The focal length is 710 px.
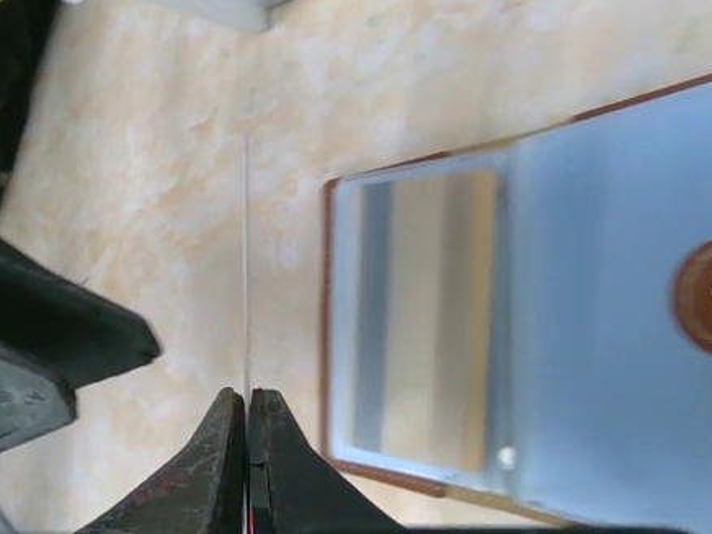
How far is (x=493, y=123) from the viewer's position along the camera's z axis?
0.704 feet

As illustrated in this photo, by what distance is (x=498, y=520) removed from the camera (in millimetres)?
200

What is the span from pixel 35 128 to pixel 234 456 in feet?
1.823

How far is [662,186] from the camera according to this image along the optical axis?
0.160 meters

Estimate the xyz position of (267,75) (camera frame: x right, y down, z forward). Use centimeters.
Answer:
(-4.0, -8.3, 30.9)

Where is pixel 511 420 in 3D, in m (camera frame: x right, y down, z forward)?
(0.040, 0.041, 0.189)

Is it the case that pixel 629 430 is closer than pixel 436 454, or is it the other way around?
pixel 629 430

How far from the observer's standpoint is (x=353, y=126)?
0.858 ft

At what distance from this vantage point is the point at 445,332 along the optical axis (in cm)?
20.7

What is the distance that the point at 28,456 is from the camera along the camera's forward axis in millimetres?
534

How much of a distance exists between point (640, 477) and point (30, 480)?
50.1 centimetres

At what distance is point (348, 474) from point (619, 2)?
0.544ft

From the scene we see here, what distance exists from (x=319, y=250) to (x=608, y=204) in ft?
0.408

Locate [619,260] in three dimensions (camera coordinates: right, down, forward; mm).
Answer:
(58, -1, 166)

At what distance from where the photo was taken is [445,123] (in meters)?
0.229

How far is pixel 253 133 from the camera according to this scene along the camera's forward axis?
0.313 meters

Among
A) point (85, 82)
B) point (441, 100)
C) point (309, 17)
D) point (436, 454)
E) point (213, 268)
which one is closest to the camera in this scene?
point (436, 454)

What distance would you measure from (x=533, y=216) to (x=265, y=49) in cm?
17.2

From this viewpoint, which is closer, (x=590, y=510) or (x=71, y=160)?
(x=590, y=510)

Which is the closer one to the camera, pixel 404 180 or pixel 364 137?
pixel 404 180

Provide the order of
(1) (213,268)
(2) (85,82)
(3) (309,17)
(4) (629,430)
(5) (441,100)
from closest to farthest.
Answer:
(4) (629,430)
(5) (441,100)
(3) (309,17)
(1) (213,268)
(2) (85,82)

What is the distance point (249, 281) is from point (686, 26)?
19.0cm

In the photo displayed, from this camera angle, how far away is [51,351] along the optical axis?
204 millimetres
